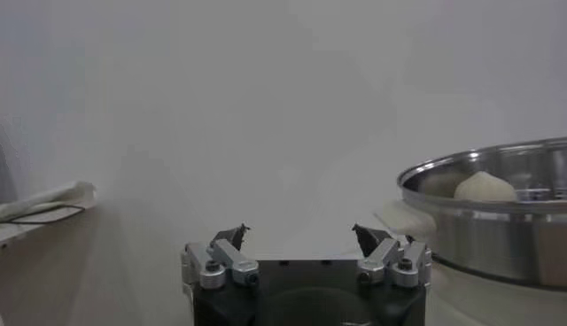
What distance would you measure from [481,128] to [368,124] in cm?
25.9

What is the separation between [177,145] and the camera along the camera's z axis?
2.189ft

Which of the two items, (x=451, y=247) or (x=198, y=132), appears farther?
(x=198, y=132)

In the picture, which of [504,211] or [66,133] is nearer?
[504,211]

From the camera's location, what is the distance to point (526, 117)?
2.151 ft

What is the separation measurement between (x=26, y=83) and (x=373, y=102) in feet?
2.584

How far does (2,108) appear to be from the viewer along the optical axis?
664 mm

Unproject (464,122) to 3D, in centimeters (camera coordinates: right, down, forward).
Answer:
(41.0, -9.4, 65.9)

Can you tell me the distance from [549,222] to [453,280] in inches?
4.34

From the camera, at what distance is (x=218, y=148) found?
668mm

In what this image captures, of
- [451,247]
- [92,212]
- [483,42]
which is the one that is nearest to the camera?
[451,247]

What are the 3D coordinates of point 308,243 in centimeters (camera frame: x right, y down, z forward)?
(5.8, 19.0, 70.4)

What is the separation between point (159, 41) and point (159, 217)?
1.319 ft

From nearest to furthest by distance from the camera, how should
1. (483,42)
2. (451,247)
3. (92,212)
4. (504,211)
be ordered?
(504,211) < (451,247) < (483,42) < (92,212)

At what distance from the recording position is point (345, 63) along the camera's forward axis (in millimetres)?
640

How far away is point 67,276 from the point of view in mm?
719

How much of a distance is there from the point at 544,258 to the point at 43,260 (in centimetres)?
95.2

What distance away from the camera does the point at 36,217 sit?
566mm

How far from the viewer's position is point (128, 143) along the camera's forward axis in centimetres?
66.7

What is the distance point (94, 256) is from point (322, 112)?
2.145ft

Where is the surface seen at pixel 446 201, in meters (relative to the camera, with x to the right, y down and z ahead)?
(0.157, 0.036, 0.281)

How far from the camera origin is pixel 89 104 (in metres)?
0.657

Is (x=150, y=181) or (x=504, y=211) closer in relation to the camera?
(x=504, y=211)
